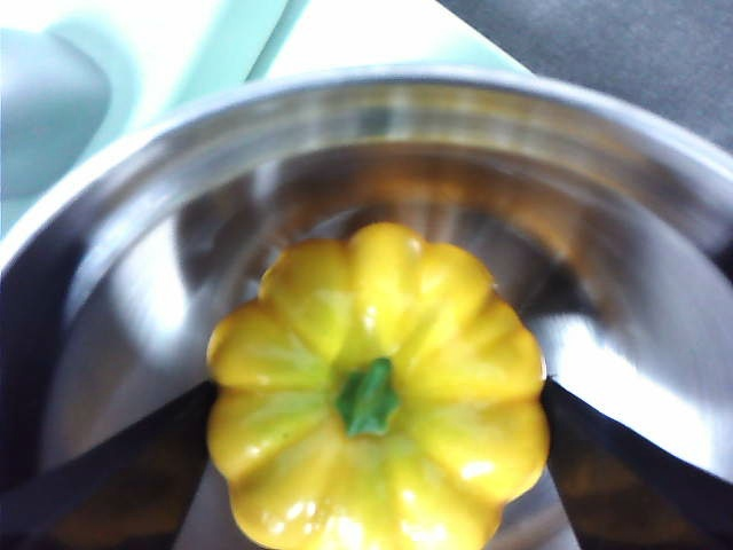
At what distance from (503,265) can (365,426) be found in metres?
0.086

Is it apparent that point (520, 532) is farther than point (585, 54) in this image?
No

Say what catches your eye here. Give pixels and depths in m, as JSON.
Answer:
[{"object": "steel bowl", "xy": [378, 109], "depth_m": 0.120}, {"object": "yellow pumpkin", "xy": [378, 379], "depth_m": 0.102}]

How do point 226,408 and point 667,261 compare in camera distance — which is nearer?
point 226,408

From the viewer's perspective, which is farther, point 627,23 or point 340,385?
point 627,23

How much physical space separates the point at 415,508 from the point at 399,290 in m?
0.041

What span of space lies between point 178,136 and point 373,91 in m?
0.042

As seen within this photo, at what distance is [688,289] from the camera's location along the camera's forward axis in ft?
0.490

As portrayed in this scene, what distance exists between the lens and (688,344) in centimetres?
15.1

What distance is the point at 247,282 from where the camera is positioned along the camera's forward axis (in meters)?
0.162

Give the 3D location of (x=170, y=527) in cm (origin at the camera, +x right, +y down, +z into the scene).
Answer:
(-4.1, 5.1, 10.3)

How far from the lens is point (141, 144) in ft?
0.349

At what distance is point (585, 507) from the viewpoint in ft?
0.320

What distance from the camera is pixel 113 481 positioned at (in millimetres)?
83

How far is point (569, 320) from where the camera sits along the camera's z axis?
16.5cm

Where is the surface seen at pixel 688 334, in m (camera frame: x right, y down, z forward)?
(0.091, 0.018, 0.151)

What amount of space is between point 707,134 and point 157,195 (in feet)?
0.604

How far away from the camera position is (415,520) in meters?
0.092
